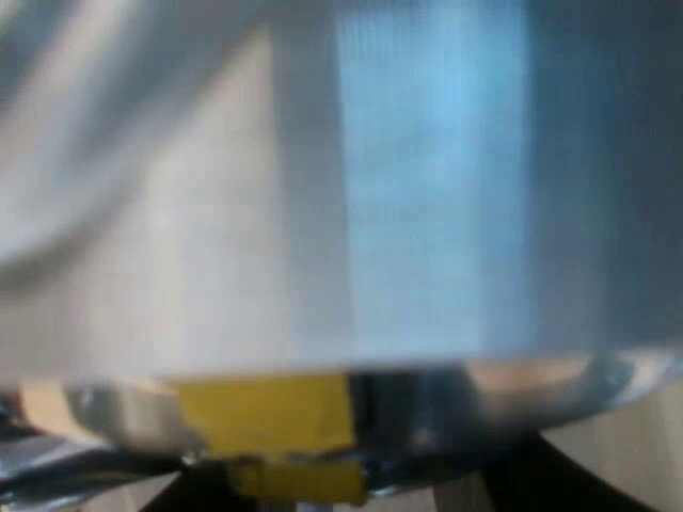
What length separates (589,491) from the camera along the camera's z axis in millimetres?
68

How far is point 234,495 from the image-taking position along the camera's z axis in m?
0.07

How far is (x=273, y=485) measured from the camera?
74mm
